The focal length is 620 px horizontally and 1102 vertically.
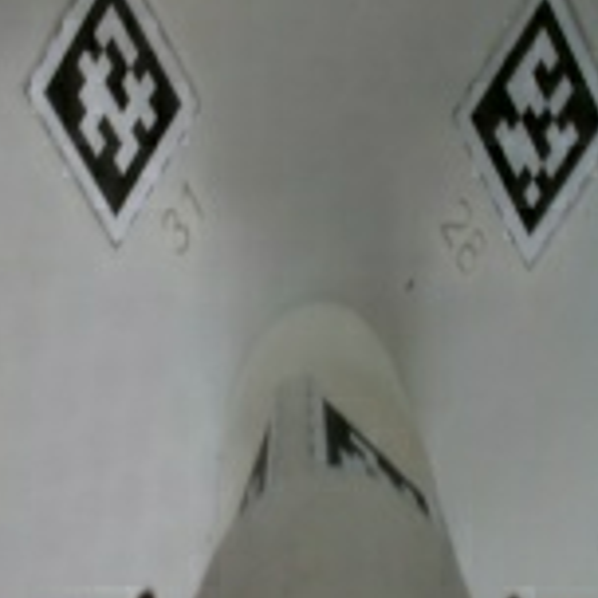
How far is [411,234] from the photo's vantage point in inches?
5.22

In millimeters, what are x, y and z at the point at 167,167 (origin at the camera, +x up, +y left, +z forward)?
(15, 27, 129)

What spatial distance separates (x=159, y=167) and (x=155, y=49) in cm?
1.3

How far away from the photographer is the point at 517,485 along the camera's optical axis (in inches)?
5.49

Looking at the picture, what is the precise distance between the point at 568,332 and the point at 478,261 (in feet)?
0.072

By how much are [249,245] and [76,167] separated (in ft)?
0.121

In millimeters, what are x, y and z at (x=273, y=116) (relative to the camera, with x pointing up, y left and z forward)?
(21, 5, 129)

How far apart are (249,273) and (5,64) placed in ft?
0.178

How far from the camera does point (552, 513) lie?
14.0 centimetres

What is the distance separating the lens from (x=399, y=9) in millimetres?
127

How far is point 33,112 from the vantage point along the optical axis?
5.00 inches

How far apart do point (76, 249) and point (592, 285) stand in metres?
0.110

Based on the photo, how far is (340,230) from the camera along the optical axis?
13.2 cm

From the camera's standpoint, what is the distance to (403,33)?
0.419ft

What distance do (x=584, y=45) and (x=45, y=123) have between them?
11.1 cm

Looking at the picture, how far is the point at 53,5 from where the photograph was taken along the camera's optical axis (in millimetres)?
125

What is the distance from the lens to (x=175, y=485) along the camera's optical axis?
0.450ft

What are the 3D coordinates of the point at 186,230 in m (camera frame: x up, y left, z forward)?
(0.008, 0.024, 0.131)
